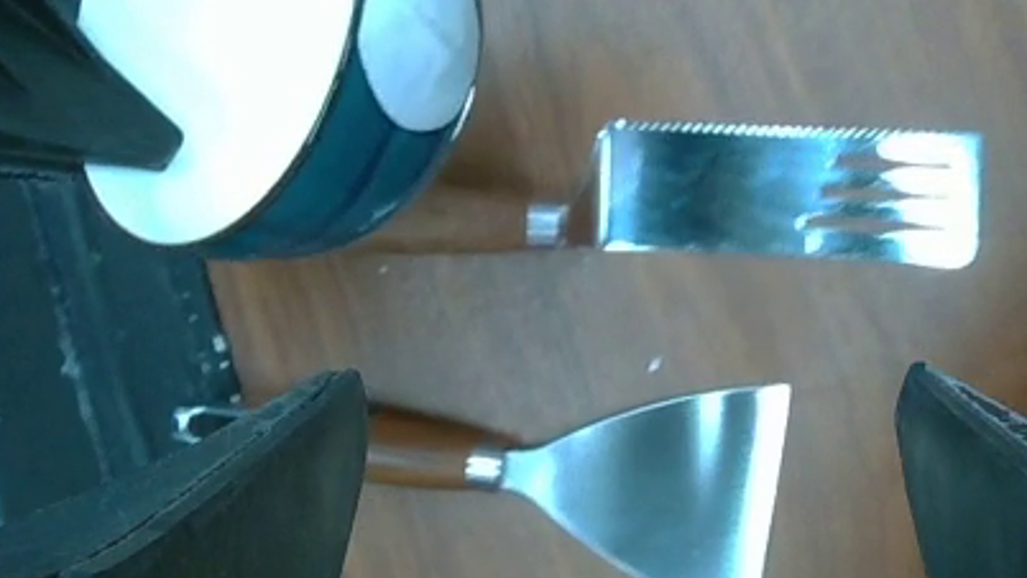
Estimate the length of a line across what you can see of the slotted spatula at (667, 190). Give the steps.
Actual size: about 4.6 cm
Edges: (666, 249), (669, 124)
Apparent size = sqrt((669 - 666)^2 + (249 - 124)^2) = 125 px
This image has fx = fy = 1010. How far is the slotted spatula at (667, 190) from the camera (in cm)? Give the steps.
Distance from the camera = focal length * actual size / apparent size = 1010 * 4.6 / 125 = 37.2 cm
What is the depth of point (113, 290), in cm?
39.9
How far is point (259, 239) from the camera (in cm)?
22.9
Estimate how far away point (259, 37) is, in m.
0.263
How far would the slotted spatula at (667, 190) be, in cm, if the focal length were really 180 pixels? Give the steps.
Distance from the camera = focal length * actual size / apparent size = 180 * 4.6 / 125 = 6.6 cm
